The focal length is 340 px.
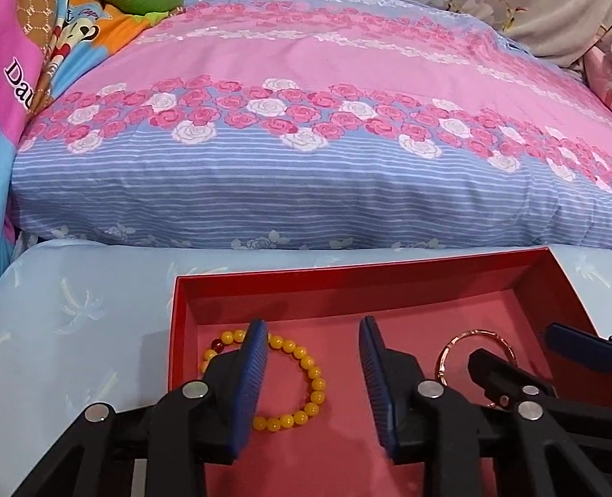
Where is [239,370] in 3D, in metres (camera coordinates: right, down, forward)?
(-0.019, 0.035, 0.091)

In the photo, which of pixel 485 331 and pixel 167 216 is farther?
pixel 167 216

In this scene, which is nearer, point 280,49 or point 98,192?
point 98,192

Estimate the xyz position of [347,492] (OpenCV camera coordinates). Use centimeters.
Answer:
(2.0, 12.3, 13.7)

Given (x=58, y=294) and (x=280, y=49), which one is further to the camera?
(x=280, y=49)

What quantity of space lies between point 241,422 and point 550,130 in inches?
20.38

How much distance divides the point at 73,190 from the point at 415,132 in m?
0.312

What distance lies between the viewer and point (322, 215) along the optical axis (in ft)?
0.868

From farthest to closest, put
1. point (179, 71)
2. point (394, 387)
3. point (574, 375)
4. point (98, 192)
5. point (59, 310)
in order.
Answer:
1. point (179, 71)
2. point (98, 192)
3. point (59, 310)
4. point (574, 375)
5. point (394, 387)

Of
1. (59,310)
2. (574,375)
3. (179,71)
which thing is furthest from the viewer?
(179,71)

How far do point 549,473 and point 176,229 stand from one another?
0.274m

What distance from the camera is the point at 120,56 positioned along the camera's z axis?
14.78 inches

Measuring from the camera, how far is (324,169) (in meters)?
0.248

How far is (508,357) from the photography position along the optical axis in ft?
0.621

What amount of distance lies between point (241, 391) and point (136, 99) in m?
0.322

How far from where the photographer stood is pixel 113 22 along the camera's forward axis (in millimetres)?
403

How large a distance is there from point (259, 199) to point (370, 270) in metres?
0.115

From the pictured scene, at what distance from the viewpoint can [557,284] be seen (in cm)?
18.4

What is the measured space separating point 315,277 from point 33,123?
0.348 m

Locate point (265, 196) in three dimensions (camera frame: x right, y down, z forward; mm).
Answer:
(-30, -39, 251)

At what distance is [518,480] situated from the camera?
5.0cm

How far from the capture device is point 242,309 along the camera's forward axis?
18.1 centimetres

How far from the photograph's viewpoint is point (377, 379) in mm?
92
